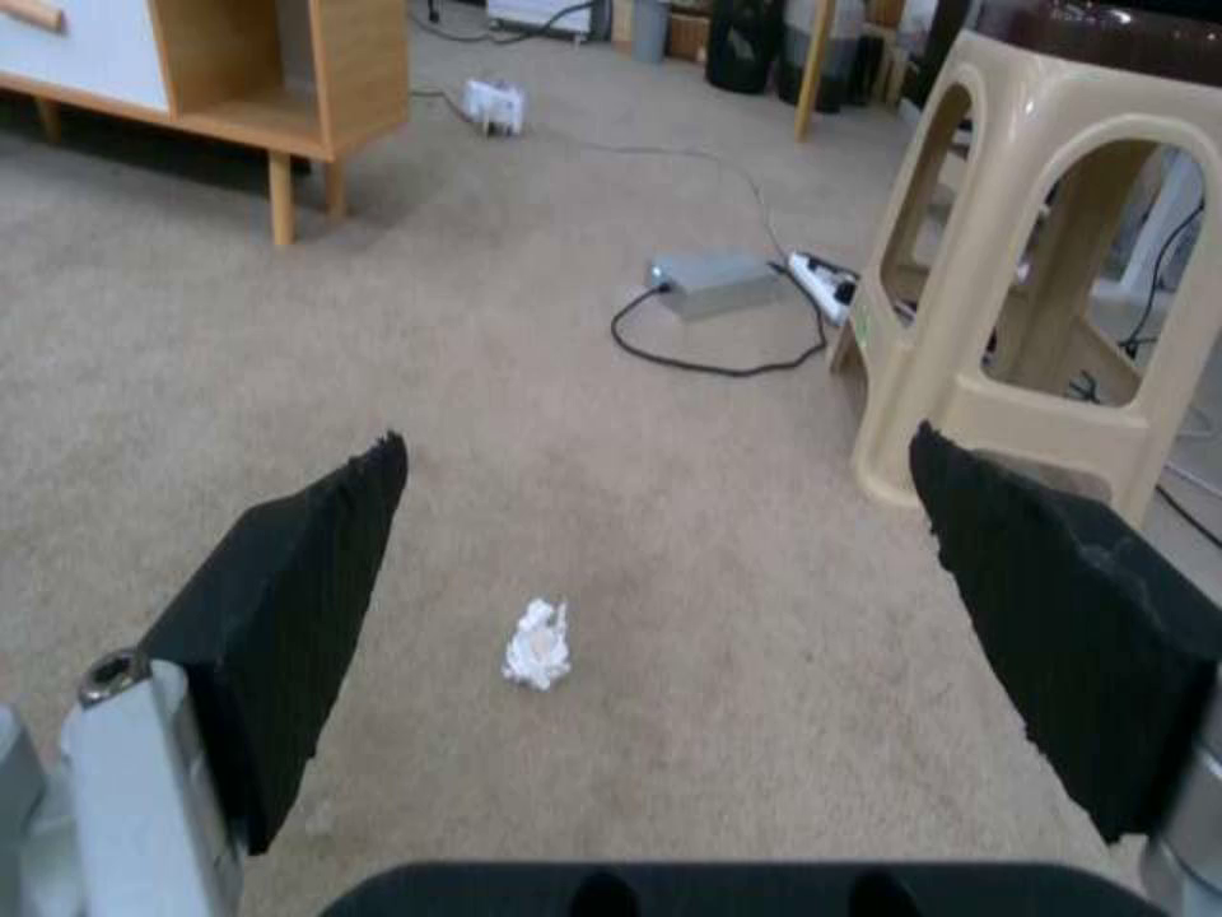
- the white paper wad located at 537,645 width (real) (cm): 5.5
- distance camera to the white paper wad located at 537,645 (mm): 563
